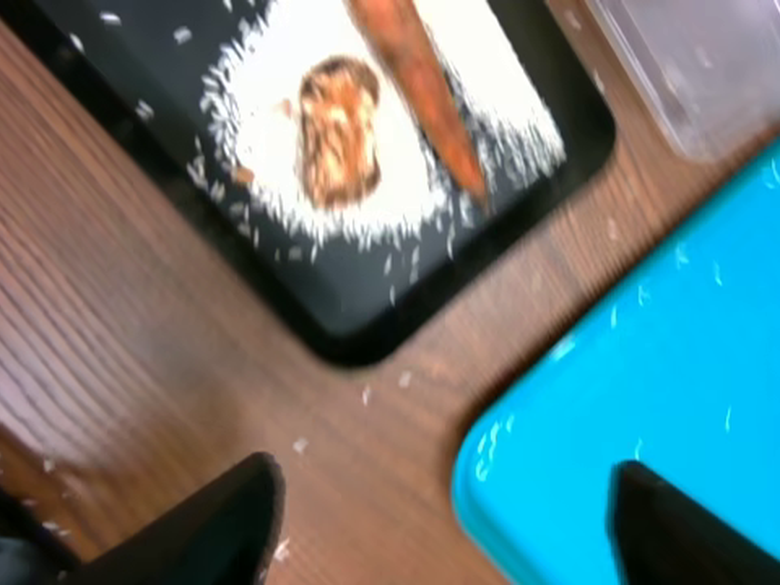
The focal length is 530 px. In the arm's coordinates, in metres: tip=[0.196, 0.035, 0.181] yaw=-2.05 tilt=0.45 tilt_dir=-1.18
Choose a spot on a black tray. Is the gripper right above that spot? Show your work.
Black tray: at (353, 319)
Where the gripper would land: (335, 317)
Offset right in the picture ~ 0.009 m
Offset up in the picture ~ -0.002 m
Picture right, in the arm's axes = (cos(yaw), sin(yaw)) = (cos(-2.05), sin(-2.05)) = (-0.461, -0.887)
Picture up, in the arm's axes = (-sin(yaw), cos(yaw)) = (0.887, -0.461)
Move = offset right * picture right + offset up * picture up = 0.009 * (-0.461, -0.887) + (-0.002) * (0.887, -0.461) = (-0.006, -0.007) m
New position = tip + move = (0.196, 0.035) + (-0.006, -0.007) = (0.190, 0.028) m
Distance to move = sqrt((-0.006)**2 + (-0.007)**2) = 0.009 m
Lined up (within 0.02 m)? 0.009 < 0.02, so yes
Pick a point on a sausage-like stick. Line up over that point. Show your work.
Sausage-like stick: at (410, 51)
Where the gripper would land: (335, 317)
Offset right in the picture ~ 0.037 m
Offset up in the picture ~ 0.133 m
Picture right, in the arm's axes = (cos(yaw), sin(yaw)) = (cos(-2.05), sin(-2.05)) = (-0.461, -0.887)
Picture up, in the arm's axes = (-sin(yaw), cos(yaw)) = (0.887, -0.461)
Move = offset right * picture right + offset up * picture up = 0.037 * (-0.461, -0.887) + 0.133 * (0.887, -0.461) = (0.101, -0.094) m
New position = tip + move = (0.196, 0.035) + (0.101, -0.094) = (0.297, -0.059) m
Distance to move = sqrt(0.101**2 + (-0.094)**2) = 0.138 m
Lined up already (within 0.02 m)? 0.138 >= 0.02, so no
